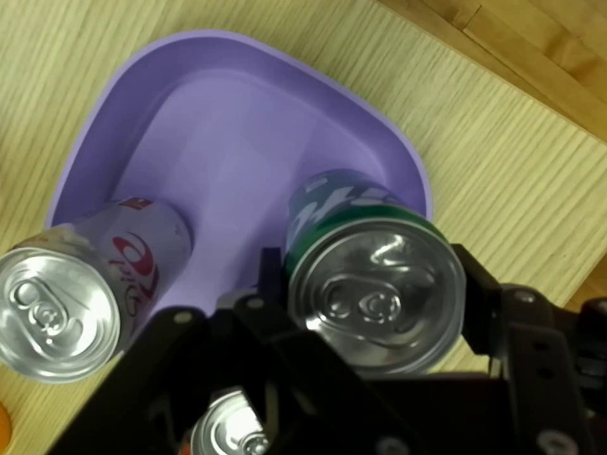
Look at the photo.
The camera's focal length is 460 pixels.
Depth-wise, which is further back, point (x=303, y=292) or the purple tray seen at (x=222, y=133)? Answer: purple tray seen at (x=222, y=133)
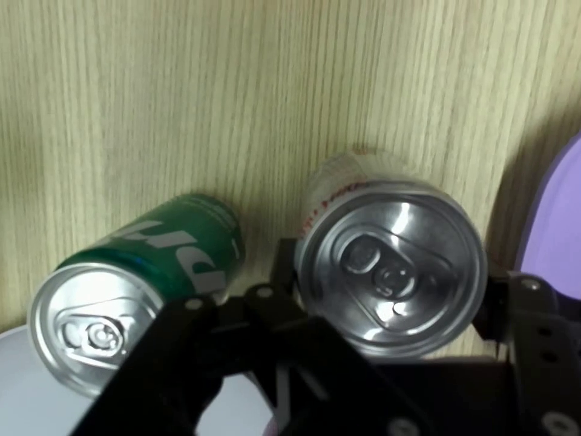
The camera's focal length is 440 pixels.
Depth-wise, which is further back, point (x=515, y=257) or the green Sprite can seen at (x=173, y=247)? Answer: point (x=515, y=257)
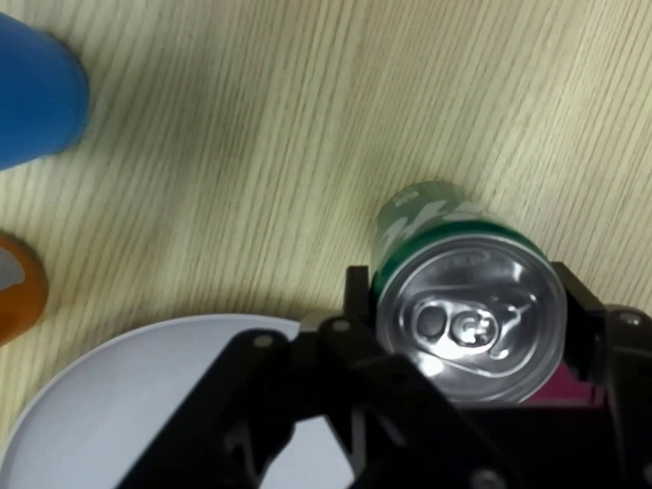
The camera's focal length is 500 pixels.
Depth-wise, which is further back, point (x=516, y=180) or point (x=13, y=106)? Answer: point (x=516, y=180)
